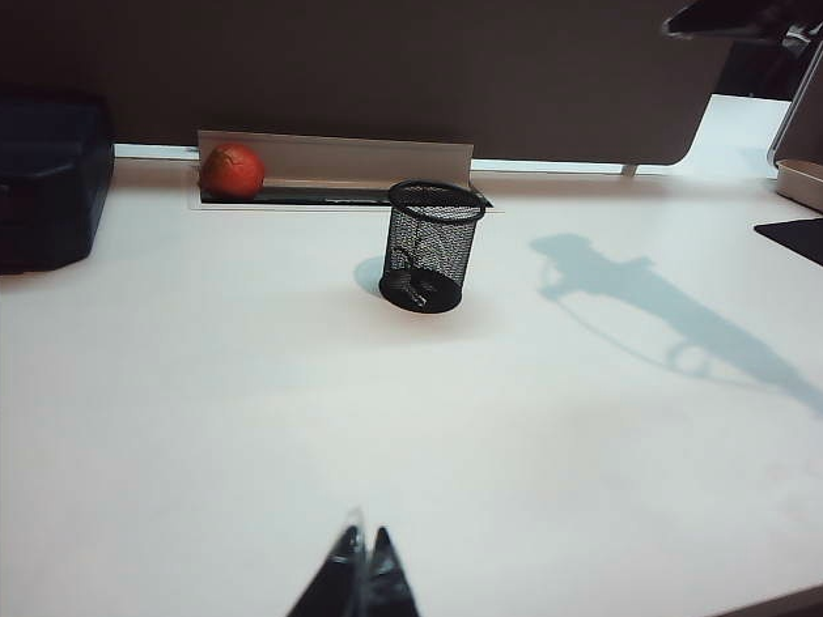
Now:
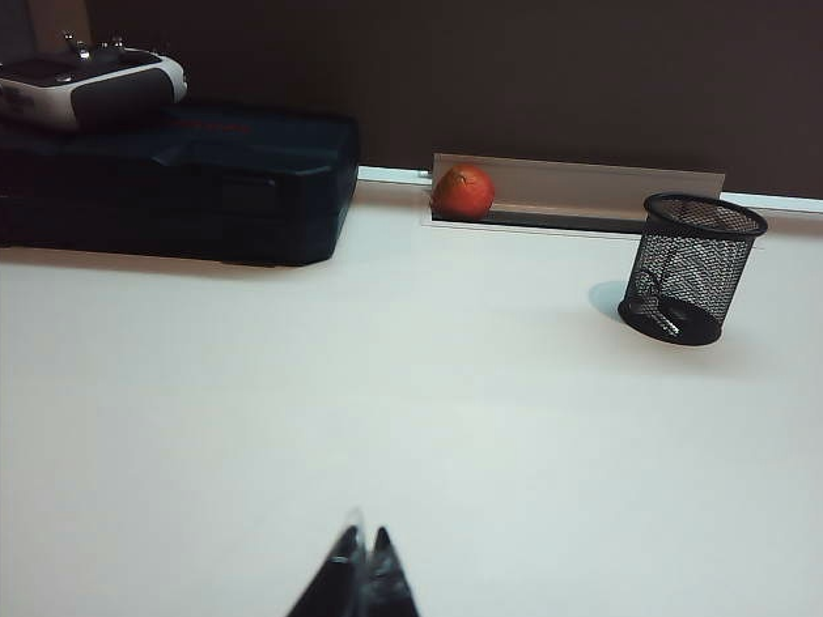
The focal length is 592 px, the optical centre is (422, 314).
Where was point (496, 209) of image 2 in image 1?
[267, 185]
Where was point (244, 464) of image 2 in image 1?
[12, 498]
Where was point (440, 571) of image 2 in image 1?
[216, 558]
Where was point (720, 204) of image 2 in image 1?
[453, 189]
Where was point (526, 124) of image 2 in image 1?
[289, 99]
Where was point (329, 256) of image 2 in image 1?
[86, 255]
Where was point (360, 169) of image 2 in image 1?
[117, 147]
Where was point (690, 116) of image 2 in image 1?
[438, 92]
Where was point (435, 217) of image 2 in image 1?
[204, 199]
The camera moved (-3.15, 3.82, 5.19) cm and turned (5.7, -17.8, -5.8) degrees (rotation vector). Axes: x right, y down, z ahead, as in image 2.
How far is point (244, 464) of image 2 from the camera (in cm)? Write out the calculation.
In image 1: (12, 498)
Lens distortion: small
Without the rotation = (12, 498) rotated by (-5.7, 17.8, 5.8) degrees = (218, 503)
Disparity in y = 503 − 464 = 39 px
Pixels from centre = 503 − 314 = 189 px
Depth = (focal length × move down − pixels from centre × move ahead) / disparity = (592 × 3.82 − 189 × 5.19) / 39 = (2261.44 − 980.91) / 39 = 1280.53 / 39 = 32.8 cm
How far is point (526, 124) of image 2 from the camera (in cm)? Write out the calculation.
In image 1: (289, 99)
Lens distortion: small
Without the rotation = (289, 99) rotated by (-5.7, 17.8, 5.8) degrees = (495, 164)
Disparity in y = 164 − 124 = 40 px
Pixels from centre = 164 − 314 = -150 px
Depth = (focal length × move down − pixels from centre × move ahead) / disparity = (592 × 3.82 − (-150) × 5.19) / 40 = (2261.44 − (-778.5)) / 40 = 3039.94 / 40 = 76.0 cm
